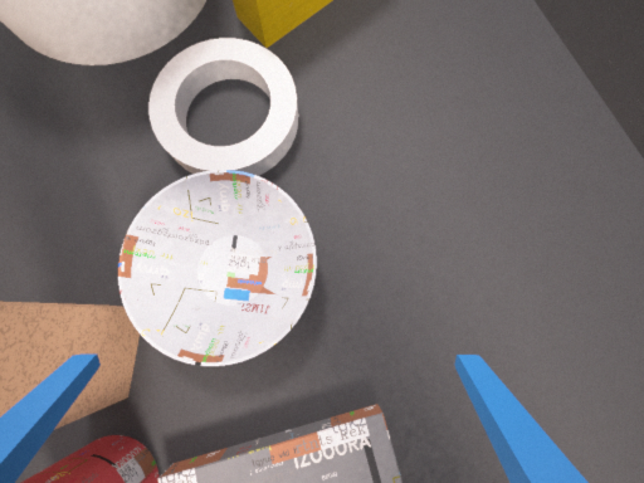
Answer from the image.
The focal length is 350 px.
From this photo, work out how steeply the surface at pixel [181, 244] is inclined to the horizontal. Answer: 47°
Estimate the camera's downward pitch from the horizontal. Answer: 79°
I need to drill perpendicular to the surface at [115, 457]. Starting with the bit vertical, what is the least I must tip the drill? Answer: 90°
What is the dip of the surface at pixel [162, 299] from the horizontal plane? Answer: 48°
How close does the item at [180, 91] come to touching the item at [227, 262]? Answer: 2 cm
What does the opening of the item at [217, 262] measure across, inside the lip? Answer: 13 cm
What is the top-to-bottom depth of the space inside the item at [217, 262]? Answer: 4 cm
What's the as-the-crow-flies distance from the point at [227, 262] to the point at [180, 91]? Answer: 14 cm
